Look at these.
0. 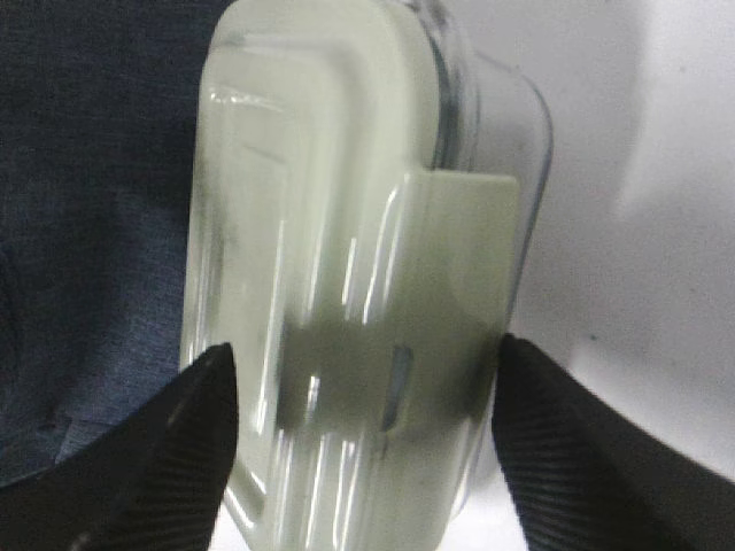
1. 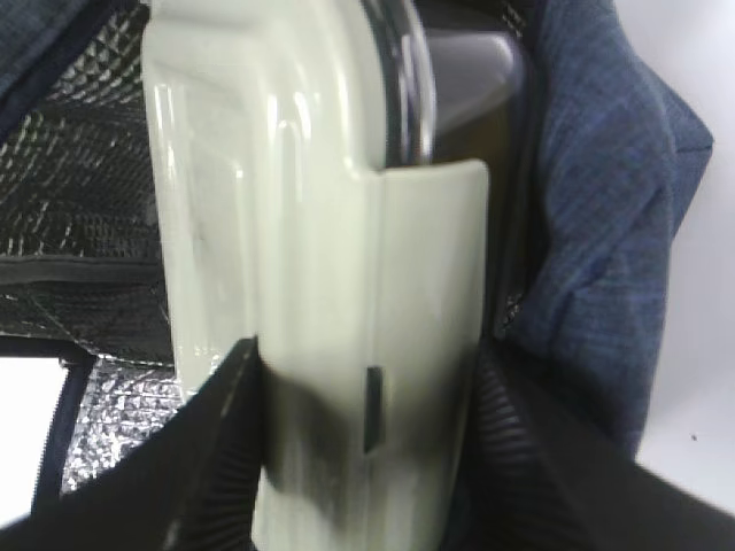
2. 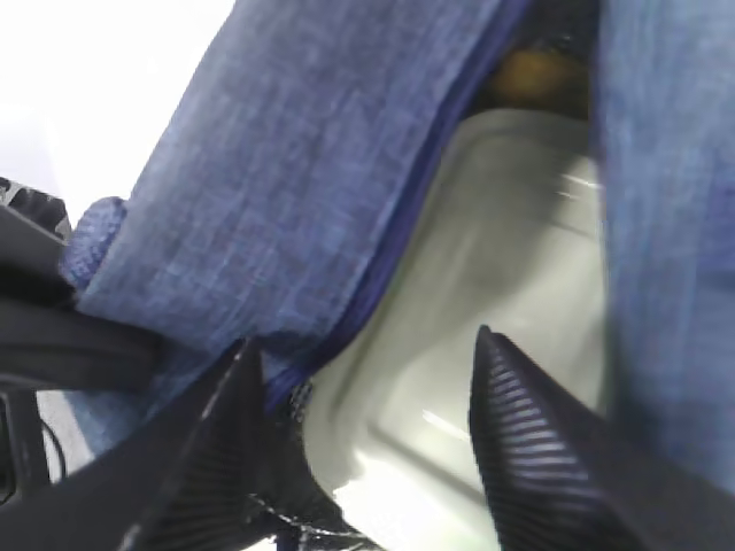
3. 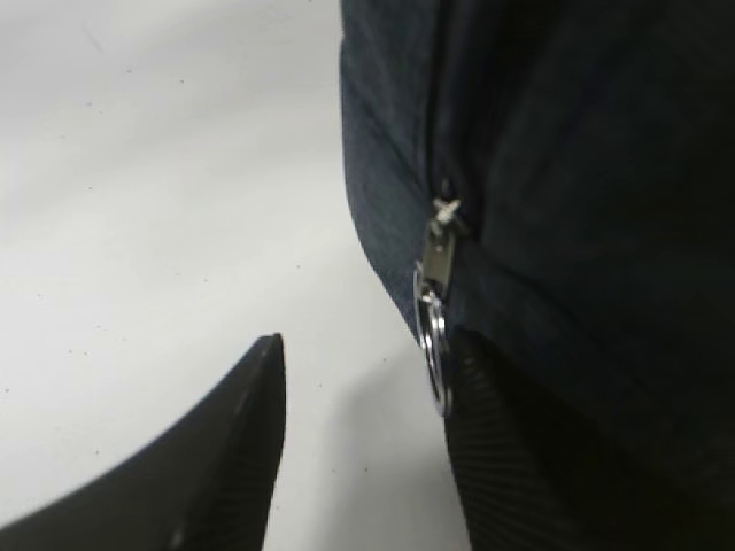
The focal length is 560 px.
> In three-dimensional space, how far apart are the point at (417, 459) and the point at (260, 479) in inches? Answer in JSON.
{"result_in": 3.0}
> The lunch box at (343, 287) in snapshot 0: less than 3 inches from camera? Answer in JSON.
{"result": false}
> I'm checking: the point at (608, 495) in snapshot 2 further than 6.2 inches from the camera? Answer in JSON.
{"result": false}
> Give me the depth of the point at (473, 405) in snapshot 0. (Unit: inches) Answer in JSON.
{"result_in": 4.7}
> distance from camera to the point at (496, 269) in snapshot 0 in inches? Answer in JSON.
{"result_in": 4.3}
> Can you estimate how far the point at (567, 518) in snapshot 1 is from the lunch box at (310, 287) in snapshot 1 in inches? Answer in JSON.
{"result_in": 1.9}
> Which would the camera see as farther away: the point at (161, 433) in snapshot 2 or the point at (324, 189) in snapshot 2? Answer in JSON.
{"result": "point at (324, 189) in snapshot 2"}
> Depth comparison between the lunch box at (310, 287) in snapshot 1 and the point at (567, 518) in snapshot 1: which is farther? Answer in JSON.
{"result": "lunch box at (310, 287) in snapshot 1"}
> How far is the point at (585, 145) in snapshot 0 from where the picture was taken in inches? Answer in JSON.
{"result_in": 5.2}
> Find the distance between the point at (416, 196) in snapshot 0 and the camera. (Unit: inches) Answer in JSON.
{"result_in": 3.8}
